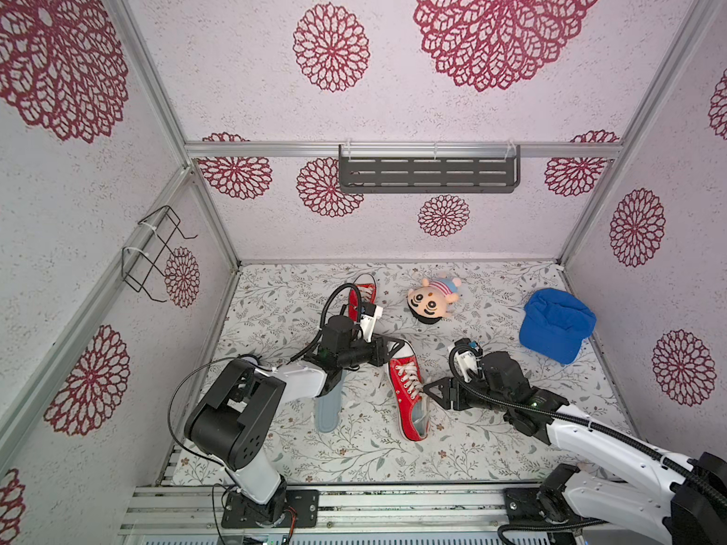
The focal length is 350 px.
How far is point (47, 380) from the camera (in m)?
0.55
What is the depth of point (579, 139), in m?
0.95
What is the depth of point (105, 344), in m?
0.70
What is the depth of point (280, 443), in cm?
84.5
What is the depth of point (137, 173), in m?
0.79
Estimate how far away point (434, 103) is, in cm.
86.9
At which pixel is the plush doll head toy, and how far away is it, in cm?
(428, 303), 101.7 cm
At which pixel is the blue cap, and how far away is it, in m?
(555, 326), 1.023 m
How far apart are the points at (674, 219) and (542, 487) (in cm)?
69.8
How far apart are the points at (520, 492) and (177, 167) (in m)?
1.19
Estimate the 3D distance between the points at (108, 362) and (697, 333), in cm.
124.7
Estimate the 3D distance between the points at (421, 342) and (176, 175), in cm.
81.5
